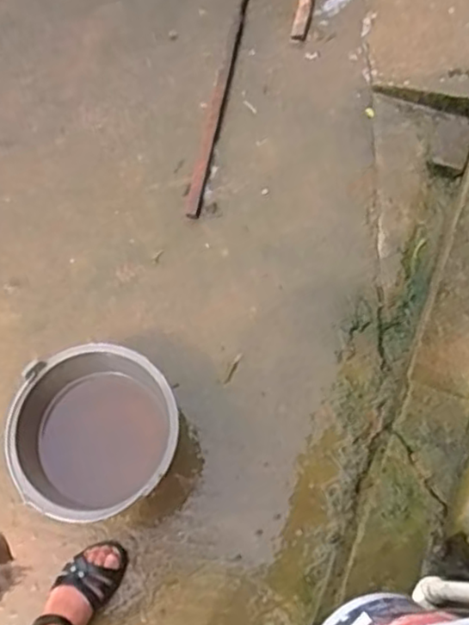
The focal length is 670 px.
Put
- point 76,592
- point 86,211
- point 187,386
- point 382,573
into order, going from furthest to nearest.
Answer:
point 86,211
point 187,386
point 76,592
point 382,573

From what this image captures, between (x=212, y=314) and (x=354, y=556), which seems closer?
(x=354, y=556)

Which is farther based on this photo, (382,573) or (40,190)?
(40,190)

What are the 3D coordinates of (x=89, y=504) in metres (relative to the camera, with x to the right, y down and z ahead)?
(-0.231, 0.305, 1.063)

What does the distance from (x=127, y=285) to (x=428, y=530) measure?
0.748 m

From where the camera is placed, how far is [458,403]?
44.29 inches

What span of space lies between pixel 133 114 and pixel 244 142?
0.896 ft

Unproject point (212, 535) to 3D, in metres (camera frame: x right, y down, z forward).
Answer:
(-0.039, 0.396, 1.204)

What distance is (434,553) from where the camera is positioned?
1010 millimetres

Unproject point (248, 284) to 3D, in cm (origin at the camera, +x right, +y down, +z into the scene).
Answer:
(2.8, -5.8, 137.3)

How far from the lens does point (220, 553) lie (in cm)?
119.3

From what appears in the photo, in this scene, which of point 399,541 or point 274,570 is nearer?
point 399,541

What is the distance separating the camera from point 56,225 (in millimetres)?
1481

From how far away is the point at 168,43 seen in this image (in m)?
1.583

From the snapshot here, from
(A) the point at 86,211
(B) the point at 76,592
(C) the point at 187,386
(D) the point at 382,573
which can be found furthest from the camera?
(A) the point at 86,211

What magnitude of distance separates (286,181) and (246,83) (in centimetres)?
26.5

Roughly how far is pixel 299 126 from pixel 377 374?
0.593 metres

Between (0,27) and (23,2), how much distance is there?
9.3cm

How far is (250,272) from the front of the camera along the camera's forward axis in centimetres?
138.1

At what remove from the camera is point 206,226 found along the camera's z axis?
4.716 ft

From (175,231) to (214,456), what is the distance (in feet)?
1.598

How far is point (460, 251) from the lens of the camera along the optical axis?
1.231 m

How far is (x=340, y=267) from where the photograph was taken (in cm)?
136.9
